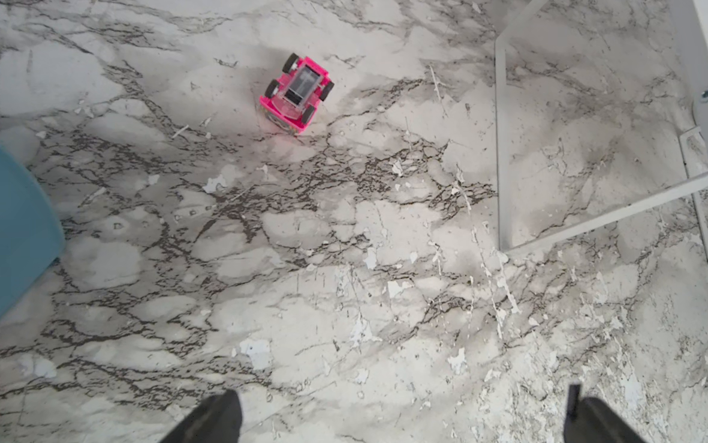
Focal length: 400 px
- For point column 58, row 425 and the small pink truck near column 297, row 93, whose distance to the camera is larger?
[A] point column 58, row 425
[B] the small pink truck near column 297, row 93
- B
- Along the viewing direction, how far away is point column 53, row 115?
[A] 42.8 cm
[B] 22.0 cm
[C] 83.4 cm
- B
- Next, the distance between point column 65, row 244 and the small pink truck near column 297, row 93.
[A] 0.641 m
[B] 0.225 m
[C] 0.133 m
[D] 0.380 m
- C
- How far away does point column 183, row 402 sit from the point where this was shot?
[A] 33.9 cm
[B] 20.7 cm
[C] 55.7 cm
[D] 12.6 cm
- B
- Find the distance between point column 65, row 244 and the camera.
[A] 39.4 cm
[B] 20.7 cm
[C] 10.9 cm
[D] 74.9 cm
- B
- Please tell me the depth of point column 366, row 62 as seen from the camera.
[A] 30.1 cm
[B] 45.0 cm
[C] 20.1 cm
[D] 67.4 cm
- A
